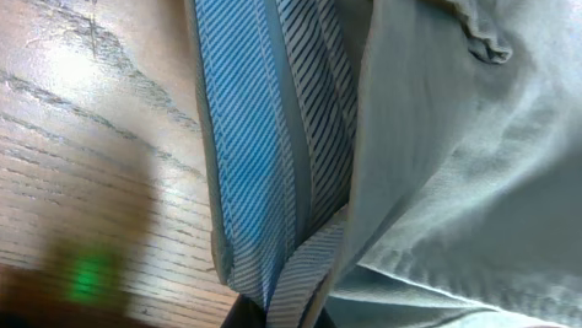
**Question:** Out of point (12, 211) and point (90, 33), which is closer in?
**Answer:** point (90, 33)

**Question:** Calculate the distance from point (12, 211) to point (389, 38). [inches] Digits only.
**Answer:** 6.5

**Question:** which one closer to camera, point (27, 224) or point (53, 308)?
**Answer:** point (27, 224)

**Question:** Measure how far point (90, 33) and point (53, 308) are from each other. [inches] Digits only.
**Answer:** 5.5

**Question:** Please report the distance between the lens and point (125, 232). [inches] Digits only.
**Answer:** 7.0

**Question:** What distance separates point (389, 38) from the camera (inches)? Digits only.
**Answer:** 5.7

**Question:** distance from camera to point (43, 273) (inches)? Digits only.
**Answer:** 7.0

